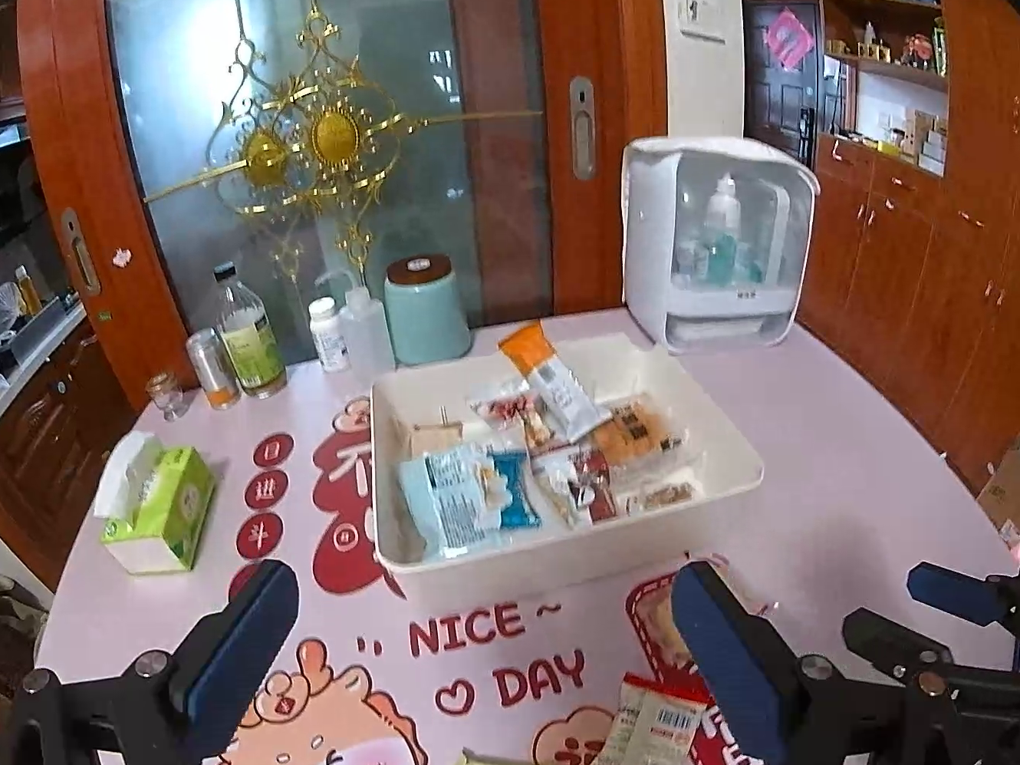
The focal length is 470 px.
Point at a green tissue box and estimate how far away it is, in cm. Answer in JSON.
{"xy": [157, 502], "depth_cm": 39.5}
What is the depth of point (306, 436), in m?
0.562
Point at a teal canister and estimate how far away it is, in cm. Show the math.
Location: (426, 311)
Endpoints: (387, 318), (460, 301)
Apparent size = √((460 − 387)² + (318 − 301)²) = 75 px
Actual size ≈ 10.0 cm
Distance from the camera = focal length × actual size / apparent size = 470 × 10.0 / 75 = 62.7 cm
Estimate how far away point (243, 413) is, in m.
0.614
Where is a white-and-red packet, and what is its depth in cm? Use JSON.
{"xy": [652, 729], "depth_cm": 26.3}
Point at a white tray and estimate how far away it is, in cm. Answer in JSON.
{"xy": [406, 568], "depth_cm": 30.6}
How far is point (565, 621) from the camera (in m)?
0.355
